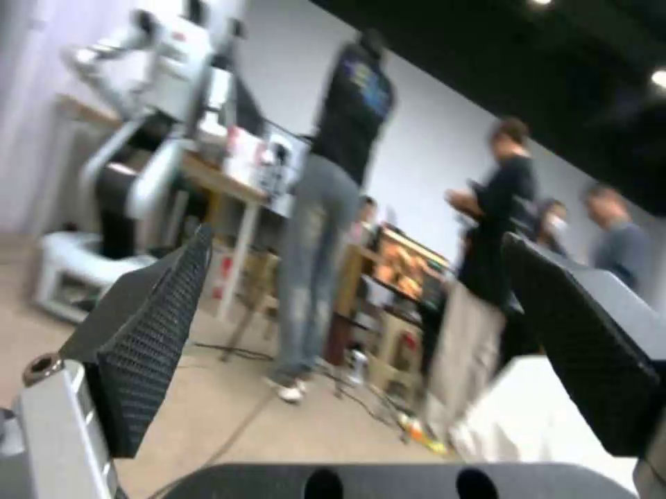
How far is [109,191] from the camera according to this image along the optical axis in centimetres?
127.9

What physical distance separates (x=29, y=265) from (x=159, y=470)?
127.8cm

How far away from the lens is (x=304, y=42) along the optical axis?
4.058 m

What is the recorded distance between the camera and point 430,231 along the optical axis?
4340 millimetres

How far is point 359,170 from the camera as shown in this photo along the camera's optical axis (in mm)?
1612

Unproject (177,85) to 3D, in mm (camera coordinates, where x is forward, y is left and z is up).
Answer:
(1581, 746, 588)

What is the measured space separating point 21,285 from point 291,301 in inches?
43.25

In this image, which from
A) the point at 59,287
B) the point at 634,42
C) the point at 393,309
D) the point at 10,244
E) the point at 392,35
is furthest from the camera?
the point at 392,35

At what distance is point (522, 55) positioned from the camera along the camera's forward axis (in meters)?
4.267

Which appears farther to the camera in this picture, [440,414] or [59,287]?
[440,414]

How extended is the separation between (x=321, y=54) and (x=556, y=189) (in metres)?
3.428

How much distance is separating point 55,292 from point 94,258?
0.158 metres

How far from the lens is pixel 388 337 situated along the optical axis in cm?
223.9

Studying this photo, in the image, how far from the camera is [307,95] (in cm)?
407.8

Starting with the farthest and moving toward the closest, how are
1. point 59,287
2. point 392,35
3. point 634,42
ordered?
point 392,35 > point 634,42 > point 59,287

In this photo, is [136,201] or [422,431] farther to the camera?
[422,431]

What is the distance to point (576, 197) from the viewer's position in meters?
4.577

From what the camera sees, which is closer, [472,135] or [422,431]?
[422,431]

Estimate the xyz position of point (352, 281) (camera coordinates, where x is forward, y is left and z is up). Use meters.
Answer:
(2.595, -0.136, -0.172)

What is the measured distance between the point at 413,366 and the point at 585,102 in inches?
146.92

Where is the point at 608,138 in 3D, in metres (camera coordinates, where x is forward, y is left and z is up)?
(4.291, -3.515, 1.095)

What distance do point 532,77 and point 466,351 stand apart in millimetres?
3781

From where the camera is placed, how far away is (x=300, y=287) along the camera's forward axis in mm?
1519
